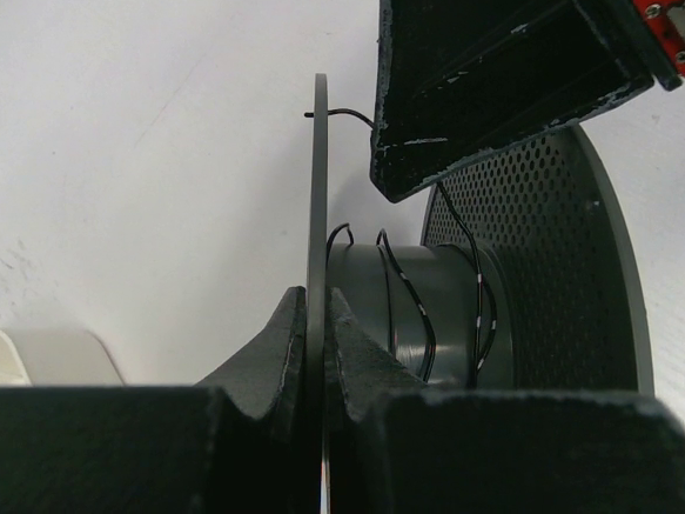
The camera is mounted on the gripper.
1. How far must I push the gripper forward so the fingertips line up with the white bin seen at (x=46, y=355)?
about 0.069 meters
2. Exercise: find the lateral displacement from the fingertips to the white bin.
0.163 meters left
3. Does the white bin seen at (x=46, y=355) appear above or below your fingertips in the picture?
below
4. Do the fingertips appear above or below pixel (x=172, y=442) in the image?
above
